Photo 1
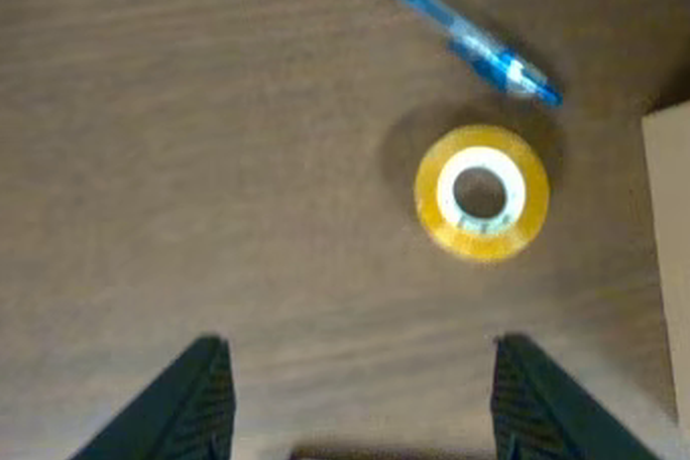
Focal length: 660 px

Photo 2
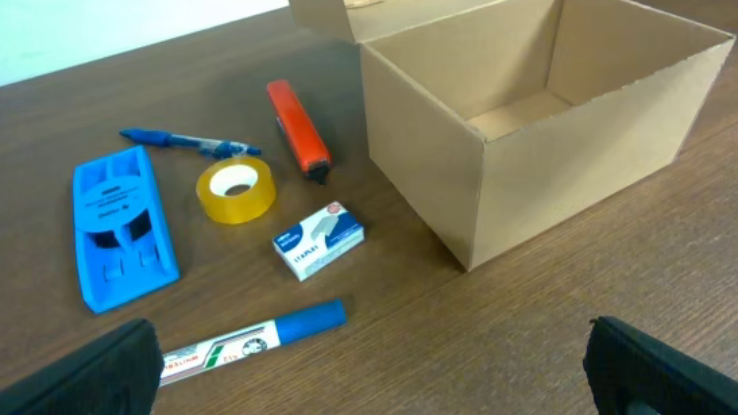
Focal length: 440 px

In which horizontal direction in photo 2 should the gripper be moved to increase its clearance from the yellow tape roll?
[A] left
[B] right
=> B
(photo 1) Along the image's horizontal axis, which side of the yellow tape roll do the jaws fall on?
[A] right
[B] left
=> B
